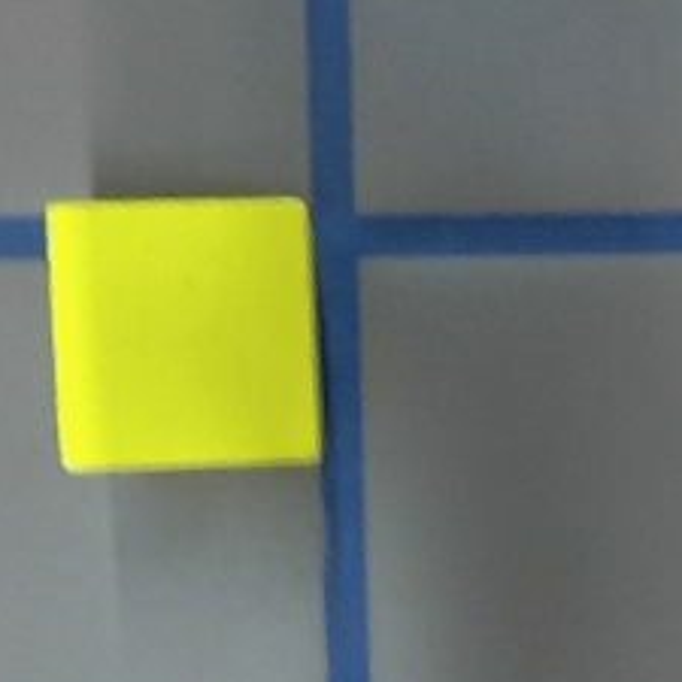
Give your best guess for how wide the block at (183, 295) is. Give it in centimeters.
Looks like 5cm.

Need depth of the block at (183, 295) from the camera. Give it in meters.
Close to 0.27m.

